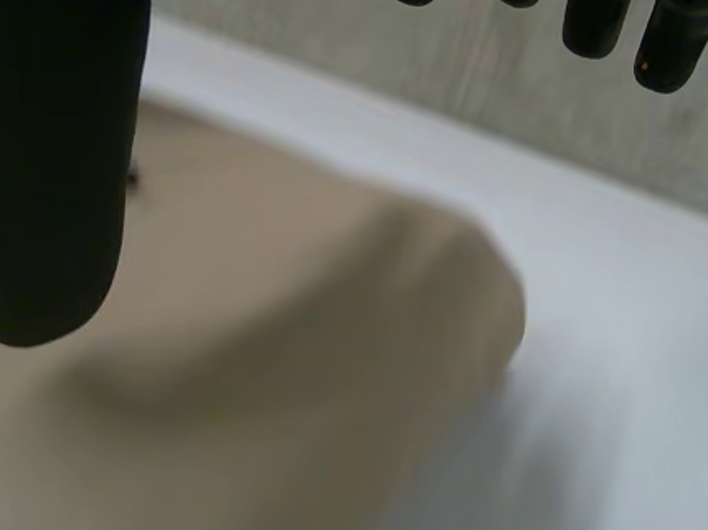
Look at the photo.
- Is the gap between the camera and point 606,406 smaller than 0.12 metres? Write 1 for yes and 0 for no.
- 0
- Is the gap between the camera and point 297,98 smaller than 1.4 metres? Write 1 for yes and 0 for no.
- 1
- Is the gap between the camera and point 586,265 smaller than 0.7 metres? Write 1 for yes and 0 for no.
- 1
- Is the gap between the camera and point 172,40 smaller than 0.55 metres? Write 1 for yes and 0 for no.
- 0
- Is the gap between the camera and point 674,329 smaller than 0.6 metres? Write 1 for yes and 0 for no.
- 1
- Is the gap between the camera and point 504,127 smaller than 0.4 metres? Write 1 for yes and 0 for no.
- 0
